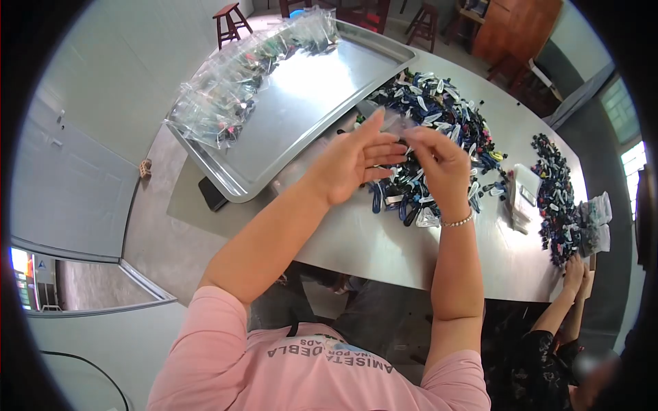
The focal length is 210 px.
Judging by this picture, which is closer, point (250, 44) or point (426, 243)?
point (426, 243)

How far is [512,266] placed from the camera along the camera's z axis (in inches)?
13.55

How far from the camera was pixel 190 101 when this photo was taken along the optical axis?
1.054 feet

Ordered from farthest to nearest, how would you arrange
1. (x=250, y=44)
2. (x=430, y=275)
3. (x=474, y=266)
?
(x=250, y=44), (x=430, y=275), (x=474, y=266)

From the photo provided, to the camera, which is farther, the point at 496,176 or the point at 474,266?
the point at 496,176

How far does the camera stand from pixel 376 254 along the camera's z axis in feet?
1.156

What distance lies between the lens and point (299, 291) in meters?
0.550

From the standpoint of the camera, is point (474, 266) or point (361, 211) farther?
point (361, 211)

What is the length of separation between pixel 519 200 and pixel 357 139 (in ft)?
1.408

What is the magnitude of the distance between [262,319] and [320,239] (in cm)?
30.6

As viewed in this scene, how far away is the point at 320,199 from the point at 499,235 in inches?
15.86

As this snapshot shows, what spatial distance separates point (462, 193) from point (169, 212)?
1.840 ft

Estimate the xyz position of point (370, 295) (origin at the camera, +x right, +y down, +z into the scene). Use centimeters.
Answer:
(9.8, 20.5, 50.8)

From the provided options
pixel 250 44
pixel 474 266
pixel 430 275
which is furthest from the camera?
pixel 250 44

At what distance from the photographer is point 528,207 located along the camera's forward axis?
34.0 centimetres

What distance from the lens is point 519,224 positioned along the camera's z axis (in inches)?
13.82

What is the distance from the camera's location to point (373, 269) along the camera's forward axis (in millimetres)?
347

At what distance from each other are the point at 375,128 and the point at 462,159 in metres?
0.118

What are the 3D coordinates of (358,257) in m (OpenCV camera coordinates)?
(0.045, 0.070, 0.353)

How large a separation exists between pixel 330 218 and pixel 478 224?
1.013 feet

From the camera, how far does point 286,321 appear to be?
468 millimetres

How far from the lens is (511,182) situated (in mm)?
376

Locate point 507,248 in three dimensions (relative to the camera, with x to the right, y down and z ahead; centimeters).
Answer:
(39.5, 7.4, 34.8)
